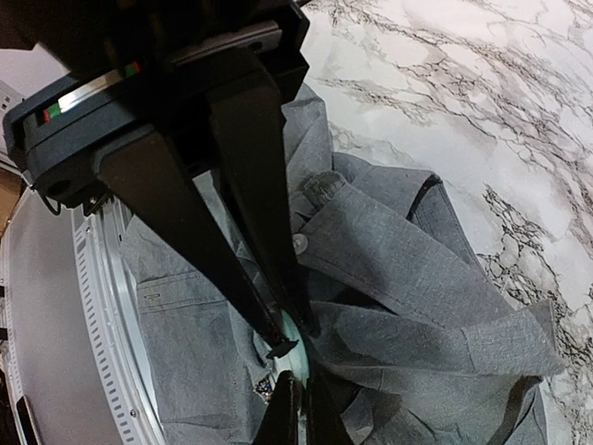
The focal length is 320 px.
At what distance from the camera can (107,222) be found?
399 millimetres

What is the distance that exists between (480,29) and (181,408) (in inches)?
19.46

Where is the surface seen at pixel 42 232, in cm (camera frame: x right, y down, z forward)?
(-51.2, 2.3, 49.0)

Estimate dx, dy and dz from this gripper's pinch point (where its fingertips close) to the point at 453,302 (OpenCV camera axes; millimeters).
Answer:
(72, -14, 40)

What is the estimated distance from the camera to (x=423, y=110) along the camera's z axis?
0.853 feet

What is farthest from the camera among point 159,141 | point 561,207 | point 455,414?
point 561,207

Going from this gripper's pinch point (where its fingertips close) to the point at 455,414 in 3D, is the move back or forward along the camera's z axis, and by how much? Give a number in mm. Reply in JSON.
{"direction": "forward", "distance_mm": 76}

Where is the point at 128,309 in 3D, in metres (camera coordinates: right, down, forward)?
(-0.207, 0.108, 0.338)

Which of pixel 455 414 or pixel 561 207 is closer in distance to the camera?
pixel 455 414

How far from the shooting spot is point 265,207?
0.276 feet

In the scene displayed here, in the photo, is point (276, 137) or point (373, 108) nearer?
point (276, 137)

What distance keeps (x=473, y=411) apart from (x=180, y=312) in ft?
0.82

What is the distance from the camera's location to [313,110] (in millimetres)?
232

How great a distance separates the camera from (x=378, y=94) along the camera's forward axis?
28.2cm

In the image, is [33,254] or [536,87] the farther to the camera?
[33,254]

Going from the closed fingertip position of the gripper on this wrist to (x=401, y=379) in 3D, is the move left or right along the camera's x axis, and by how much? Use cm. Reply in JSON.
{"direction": "right", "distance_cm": 6.0}

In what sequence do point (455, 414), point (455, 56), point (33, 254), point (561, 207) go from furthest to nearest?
1. point (33, 254)
2. point (455, 56)
3. point (561, 207)
4. point (455, 414)

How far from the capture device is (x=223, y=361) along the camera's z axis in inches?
9.58

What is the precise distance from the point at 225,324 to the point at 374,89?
0.837ft

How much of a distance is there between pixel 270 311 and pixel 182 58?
0.253ft

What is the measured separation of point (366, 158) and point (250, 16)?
20.2 cm

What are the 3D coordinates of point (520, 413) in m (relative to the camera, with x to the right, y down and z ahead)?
(0.154, 0.133, 0.153)

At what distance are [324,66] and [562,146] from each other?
0.25 metres

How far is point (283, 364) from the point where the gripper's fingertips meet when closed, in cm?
0.9

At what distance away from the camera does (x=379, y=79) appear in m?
0.29

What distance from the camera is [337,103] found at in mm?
295

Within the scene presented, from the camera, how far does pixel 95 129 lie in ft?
0.21
